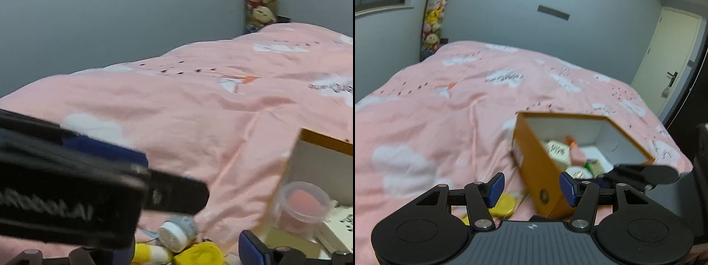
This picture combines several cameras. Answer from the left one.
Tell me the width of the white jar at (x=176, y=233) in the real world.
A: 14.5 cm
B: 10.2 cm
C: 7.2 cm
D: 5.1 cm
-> D
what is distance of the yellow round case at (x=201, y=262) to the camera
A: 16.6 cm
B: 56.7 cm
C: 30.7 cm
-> C
